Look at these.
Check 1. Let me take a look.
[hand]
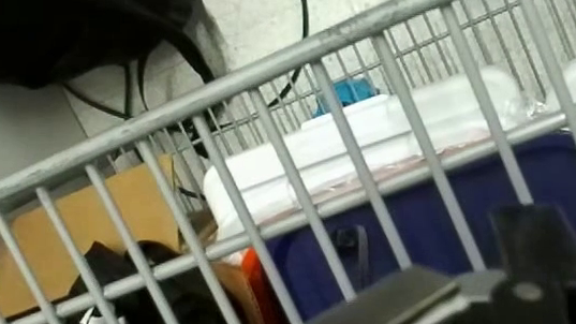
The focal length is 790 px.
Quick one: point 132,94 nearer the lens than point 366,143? Nope.
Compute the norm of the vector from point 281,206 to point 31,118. ~393 mm
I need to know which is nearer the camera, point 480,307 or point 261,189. Point 480,307.
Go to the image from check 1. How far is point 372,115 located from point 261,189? The distance is about 116 mm.
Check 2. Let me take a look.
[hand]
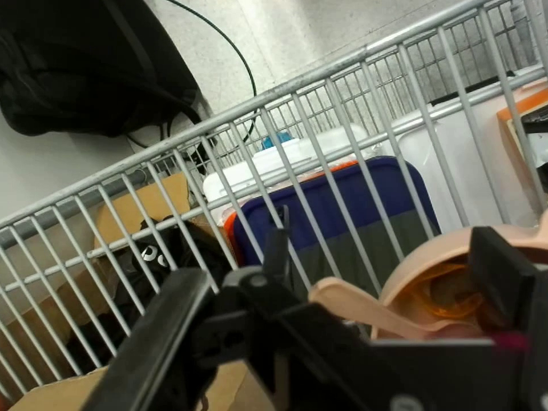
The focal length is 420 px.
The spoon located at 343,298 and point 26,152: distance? Around 703 mm.
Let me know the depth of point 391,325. Point 391,325 sits about 194 mm away.
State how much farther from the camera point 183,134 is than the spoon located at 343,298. 75 mm behind.
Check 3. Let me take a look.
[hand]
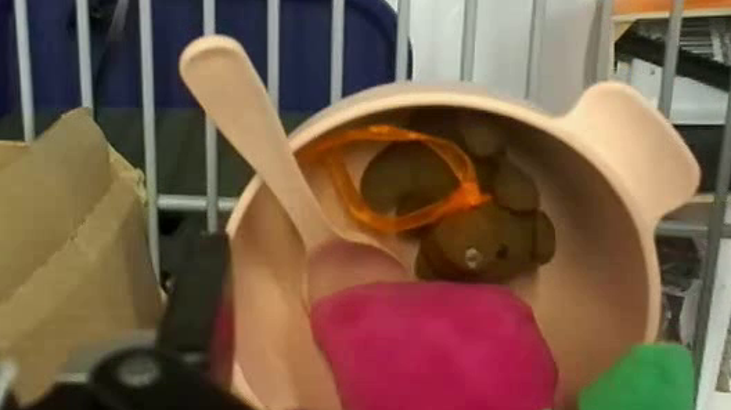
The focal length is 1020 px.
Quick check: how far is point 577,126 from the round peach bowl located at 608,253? Roughly 41 mm.
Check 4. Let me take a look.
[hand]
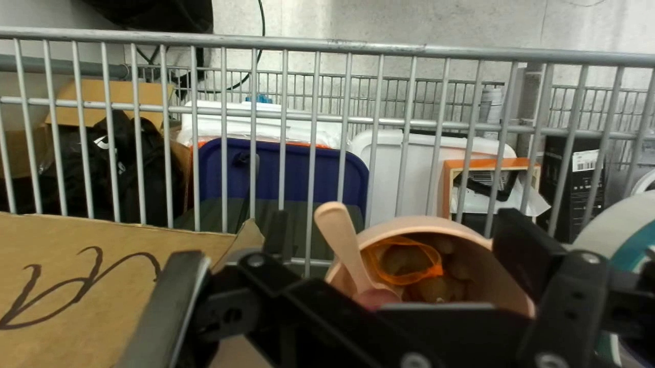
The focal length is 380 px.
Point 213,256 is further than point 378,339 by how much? By about 145 mm.
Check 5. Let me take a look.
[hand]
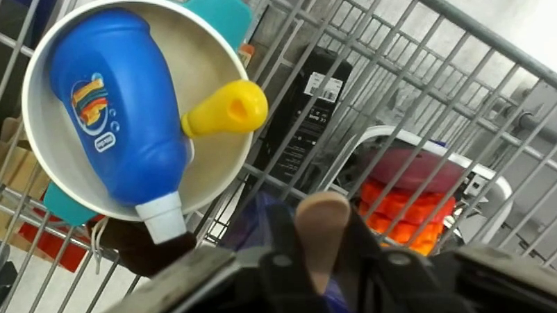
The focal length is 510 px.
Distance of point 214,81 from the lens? Roughly 276 mm from the viewpoint.
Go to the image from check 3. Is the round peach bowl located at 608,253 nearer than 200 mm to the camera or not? Nope.
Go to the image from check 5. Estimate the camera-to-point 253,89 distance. It's 259 mm away.
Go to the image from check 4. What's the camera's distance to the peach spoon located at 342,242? About 185 mm from the camera.
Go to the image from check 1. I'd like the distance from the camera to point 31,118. Looks like 932 mm.
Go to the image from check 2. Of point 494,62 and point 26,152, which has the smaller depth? Looks like point 494,62.
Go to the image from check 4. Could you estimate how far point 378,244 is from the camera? Around 218 mm.
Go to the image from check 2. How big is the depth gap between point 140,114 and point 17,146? My estimate is 112 mm.
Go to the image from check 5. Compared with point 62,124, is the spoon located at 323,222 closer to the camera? Yep.
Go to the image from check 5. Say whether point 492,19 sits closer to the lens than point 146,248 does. Nope.
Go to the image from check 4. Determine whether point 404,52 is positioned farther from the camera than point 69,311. Yep.
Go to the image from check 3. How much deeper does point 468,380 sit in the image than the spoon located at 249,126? It's 39 mm deeper.
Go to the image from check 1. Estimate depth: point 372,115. Estimated at 654 mm.
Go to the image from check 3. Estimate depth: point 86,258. Roughly 283 mm.
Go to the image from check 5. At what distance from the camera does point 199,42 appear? Somewhere near 270 mm.
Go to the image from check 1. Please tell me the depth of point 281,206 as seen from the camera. Around 667 mm.
